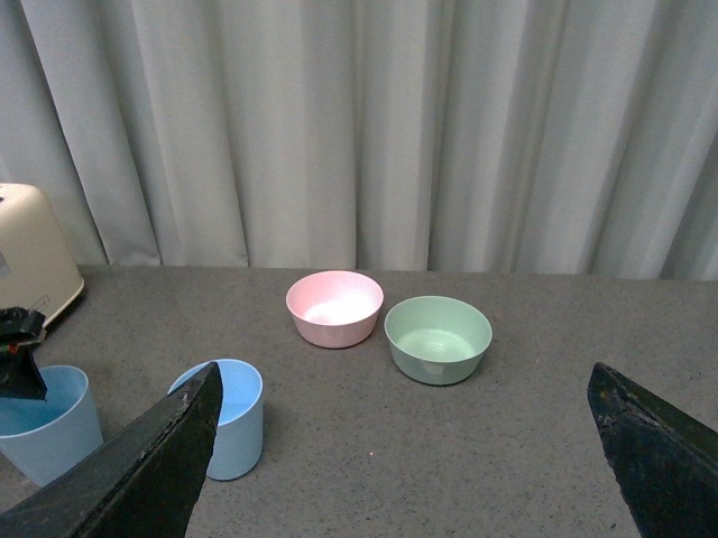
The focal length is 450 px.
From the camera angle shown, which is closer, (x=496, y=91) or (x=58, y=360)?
(x=58, y=360)

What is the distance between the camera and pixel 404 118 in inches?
23.23

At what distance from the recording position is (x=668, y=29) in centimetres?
54.9

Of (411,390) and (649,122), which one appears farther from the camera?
(649,122)

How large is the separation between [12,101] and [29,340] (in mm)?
409

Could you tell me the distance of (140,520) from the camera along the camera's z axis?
2.75 inches

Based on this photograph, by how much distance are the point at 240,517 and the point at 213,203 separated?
431 mm

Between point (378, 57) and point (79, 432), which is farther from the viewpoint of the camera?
point (378, 57)

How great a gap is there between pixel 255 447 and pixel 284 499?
49 millimetres

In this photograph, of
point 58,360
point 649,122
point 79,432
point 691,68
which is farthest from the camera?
point 649,122

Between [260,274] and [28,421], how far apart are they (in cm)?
36.0

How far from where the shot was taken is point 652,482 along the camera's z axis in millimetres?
81

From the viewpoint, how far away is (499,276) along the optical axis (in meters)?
0.685

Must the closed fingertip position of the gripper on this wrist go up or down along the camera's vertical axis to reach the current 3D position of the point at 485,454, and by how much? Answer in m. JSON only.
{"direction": "down", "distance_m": 0.143}

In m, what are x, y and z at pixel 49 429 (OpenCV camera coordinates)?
(-0.235, 0.118, 0.335)

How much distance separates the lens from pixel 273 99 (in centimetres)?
57.9

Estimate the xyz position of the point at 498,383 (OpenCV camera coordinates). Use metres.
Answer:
(0.151, 0.120, 0.486)

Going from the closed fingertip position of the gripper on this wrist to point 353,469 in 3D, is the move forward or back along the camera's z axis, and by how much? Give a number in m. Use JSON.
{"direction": "forward", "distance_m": 0.295}

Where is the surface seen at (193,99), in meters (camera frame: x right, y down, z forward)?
(-0.210, -0.222, 0.561)

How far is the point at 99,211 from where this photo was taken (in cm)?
64.1

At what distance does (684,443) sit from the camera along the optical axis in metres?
0.073

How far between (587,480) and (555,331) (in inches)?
8.48

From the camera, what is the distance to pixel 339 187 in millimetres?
641

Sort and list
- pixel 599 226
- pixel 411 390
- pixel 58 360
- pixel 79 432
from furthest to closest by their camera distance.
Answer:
pixel 599 226 > pixel 58 360 > pixel 411 390 > pixel 79 432

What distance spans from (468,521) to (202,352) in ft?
1.127

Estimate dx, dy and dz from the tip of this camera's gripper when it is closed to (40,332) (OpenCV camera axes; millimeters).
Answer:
(-253, 22, 239)

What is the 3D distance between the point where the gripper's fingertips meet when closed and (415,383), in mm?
401
